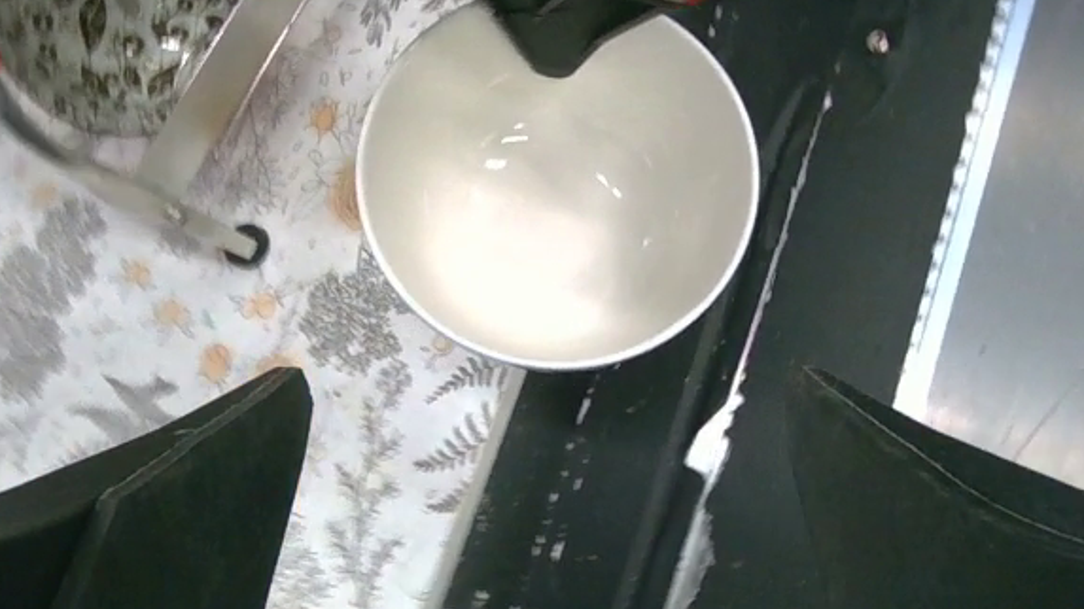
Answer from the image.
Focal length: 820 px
Does the width of the white bowl seen at (560, 191) exceed 0.2 meters? True or false?
False
To get to the floral cloth seen at (48, 328), what vertical direction in the photo does the white bowl seen at (560, 191) need to move in?
down
To put the floral cloth seen at (48, 328) where the white bowl seen at (560, 191) is, should it go right or left in the photo?
right
would the white bowl seen at (560, 191) travel farther from the camera or closer to it on its way to the floral cloth seen at (48, 328)?
farther
